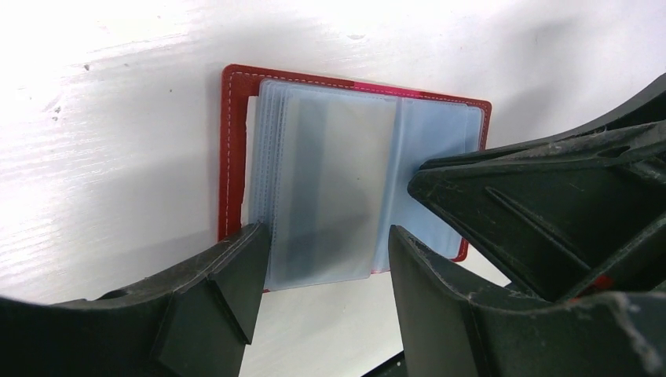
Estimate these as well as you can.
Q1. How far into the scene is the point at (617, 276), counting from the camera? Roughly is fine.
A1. ~130 millimetres

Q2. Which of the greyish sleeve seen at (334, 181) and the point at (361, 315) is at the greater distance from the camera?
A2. The point at (361, 315)

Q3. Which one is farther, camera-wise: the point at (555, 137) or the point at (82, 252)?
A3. The point at (555, 137)

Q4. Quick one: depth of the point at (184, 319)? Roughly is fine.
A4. ~71 millimetres

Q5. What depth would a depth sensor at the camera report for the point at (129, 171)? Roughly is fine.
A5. ~127 millimetres

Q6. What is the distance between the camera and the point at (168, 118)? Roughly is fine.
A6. ~128 millimetres

